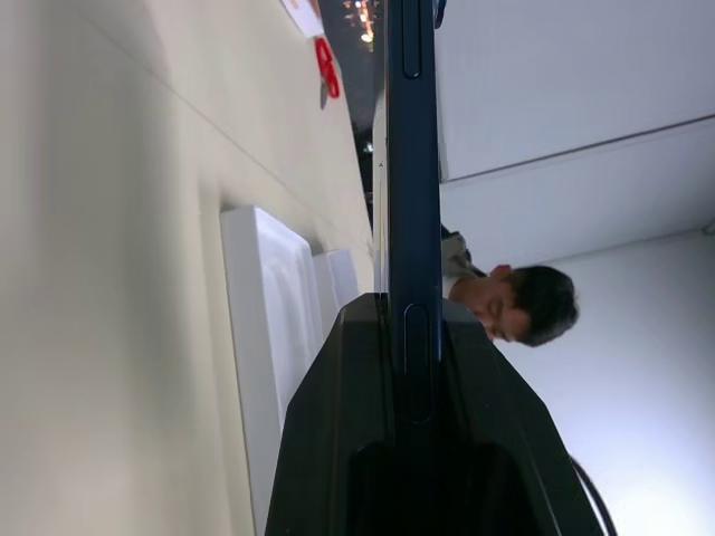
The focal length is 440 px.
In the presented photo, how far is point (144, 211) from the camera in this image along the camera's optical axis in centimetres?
20.7

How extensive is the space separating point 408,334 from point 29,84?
172 millimetres

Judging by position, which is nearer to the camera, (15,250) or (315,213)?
(15,250)

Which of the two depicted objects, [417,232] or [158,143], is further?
[158,143]

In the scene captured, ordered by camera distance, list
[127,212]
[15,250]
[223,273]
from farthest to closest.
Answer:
1. [223,273]
2. [127,212]
3. [15,250]

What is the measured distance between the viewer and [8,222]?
138 millimetres

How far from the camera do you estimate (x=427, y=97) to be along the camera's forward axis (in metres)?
0.08

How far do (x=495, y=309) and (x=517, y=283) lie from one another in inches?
2.76

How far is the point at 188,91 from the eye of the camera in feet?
0.89

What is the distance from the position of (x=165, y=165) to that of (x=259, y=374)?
128mm

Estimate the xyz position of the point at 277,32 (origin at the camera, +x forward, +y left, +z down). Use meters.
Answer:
(0.508, 0.093, -0.276)

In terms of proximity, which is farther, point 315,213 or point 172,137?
point 315,213

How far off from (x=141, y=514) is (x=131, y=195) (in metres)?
0.13

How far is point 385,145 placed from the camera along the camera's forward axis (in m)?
0.08

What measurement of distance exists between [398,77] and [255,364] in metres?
0.21

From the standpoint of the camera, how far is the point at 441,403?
66 mm

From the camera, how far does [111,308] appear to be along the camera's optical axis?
172 mm

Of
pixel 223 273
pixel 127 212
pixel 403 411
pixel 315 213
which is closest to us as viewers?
pixel 403 411

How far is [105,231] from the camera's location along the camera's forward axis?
0.586 ft

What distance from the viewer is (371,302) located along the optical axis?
0.09 metres

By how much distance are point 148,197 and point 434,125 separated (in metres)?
0.18

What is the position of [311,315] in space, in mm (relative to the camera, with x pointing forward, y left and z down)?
(367, 39, 39)

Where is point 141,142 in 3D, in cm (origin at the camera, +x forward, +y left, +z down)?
(21.6, 10.7, -6.3)
